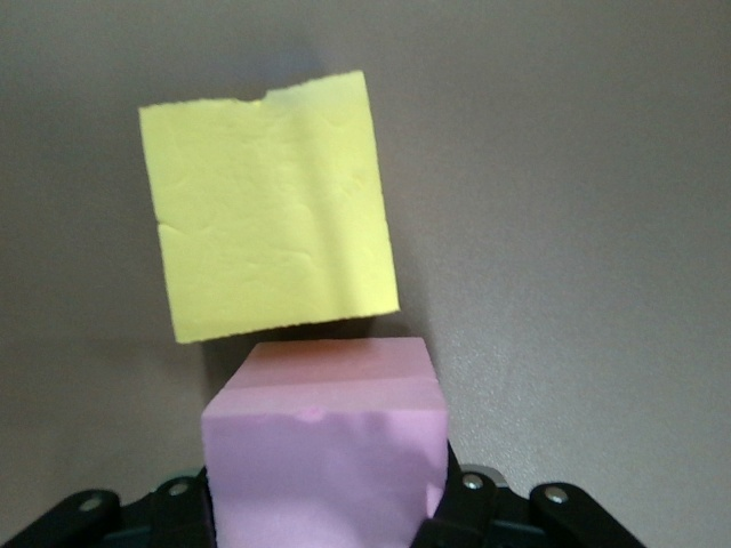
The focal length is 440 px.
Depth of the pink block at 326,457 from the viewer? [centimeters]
10.9 cm or so.
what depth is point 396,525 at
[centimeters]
11.4 cm or so.
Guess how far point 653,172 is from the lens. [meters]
Roughly 0.174 m.
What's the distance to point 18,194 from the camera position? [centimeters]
I'd estimate 17.1 cm.
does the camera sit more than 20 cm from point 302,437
No.
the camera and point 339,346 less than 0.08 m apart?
No.
